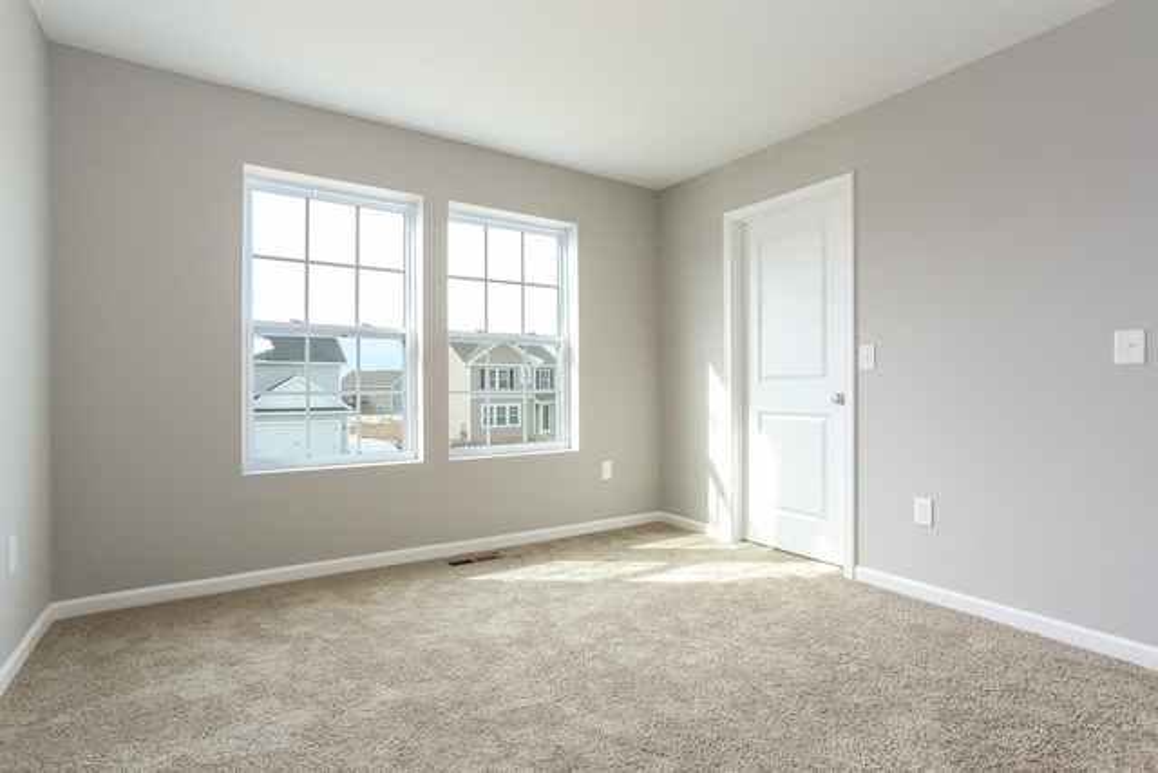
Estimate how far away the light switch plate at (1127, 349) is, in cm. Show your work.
Edges: (1129, 329), (1129, 365)
Physical size: about 13.6 cm
Size in the image = 365 - 329 = 36 px
Focal length: about 610 px
Distance from the camera = focal length * physical size / size in the image = 610 * 13.6 / 36 = 230.4 cm
